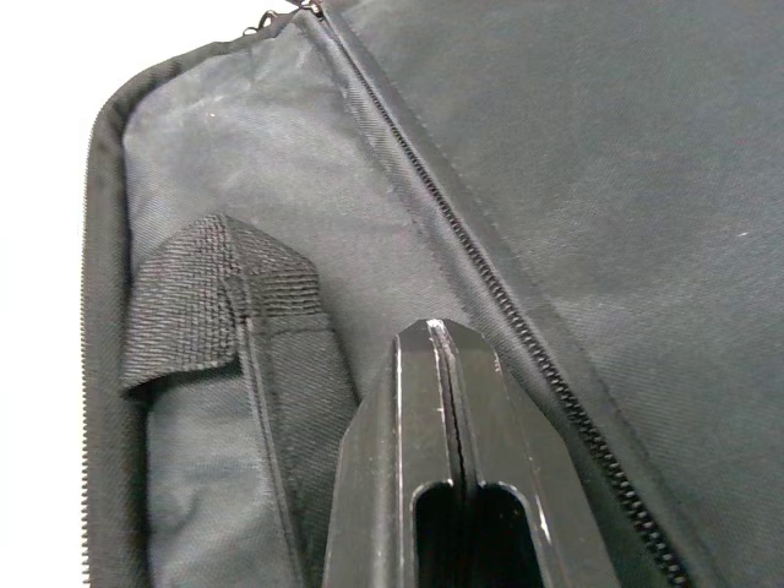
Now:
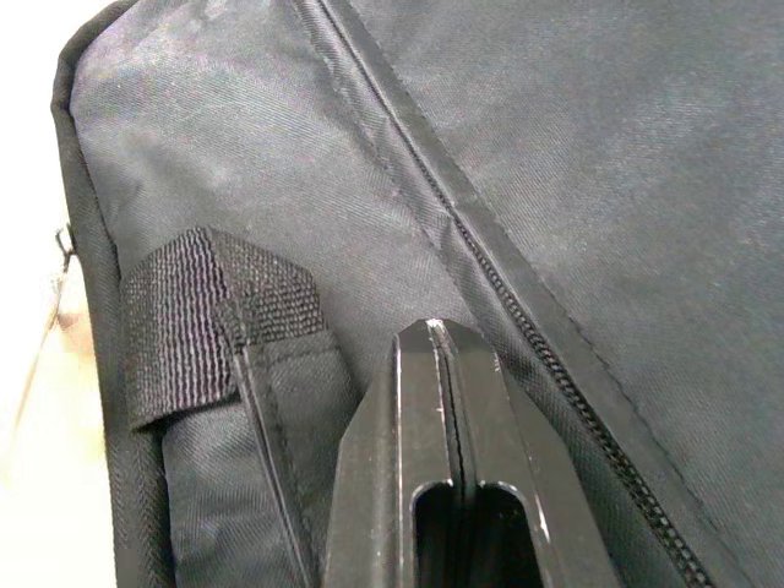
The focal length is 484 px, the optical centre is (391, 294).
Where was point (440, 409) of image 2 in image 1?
on the gripper
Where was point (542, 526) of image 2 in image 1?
on the gripper
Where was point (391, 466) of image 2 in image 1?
on the gripper
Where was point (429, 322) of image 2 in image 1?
on the gripper
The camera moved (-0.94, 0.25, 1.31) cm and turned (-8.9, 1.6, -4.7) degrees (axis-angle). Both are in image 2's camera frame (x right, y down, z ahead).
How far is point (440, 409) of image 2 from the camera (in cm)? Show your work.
Match in image 1: it moves with the camera, so can't triangulate
Estimated depth ≈ 6.6 cm
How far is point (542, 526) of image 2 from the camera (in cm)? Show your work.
Match in image 1: it moves with the camera, so can't triangulate
Estimated depth ≈ 5.5 cm
